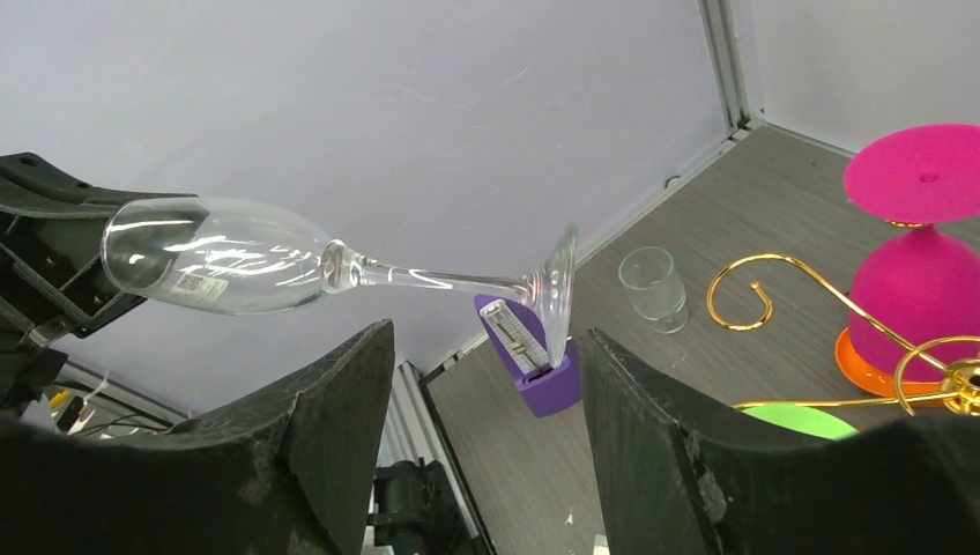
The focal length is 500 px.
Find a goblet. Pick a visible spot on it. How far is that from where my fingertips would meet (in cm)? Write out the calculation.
Where the fingertips would meet: pixel (482, 335), depth: about 14.9 cm
Goblet: pixel (232, 257), depth: about 22.8 cm
Ahead = object depth - fingertip depth = 22.8 - 14.9 = 7.9 cm
Right of the fingertips: about -11.6 cm
Down from the fingertips: about -2.7 cm
Straight-line distance = sqrt(ahead^2 + right^2 + down^2) = sqrt(7.9^2 + (-11.6)^2 + (-2.7)^2) = 14.3 cm
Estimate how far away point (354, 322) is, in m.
0.810
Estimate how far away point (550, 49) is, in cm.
69.1
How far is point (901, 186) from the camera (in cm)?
27.5
